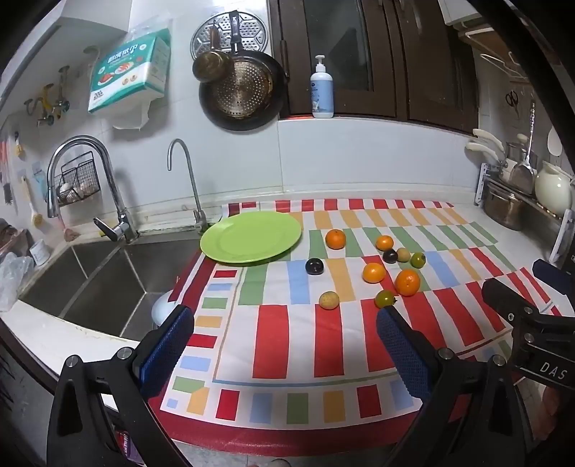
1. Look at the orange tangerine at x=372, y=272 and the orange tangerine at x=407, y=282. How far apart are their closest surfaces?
about 2.4 centimeters
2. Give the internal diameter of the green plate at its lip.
about 19.1 centimeters
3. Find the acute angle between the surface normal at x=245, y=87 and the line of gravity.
about 88°
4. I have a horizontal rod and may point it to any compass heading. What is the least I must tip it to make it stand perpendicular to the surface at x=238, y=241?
about 88°
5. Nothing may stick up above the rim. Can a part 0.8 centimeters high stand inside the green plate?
yes
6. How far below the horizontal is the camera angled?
about 29°
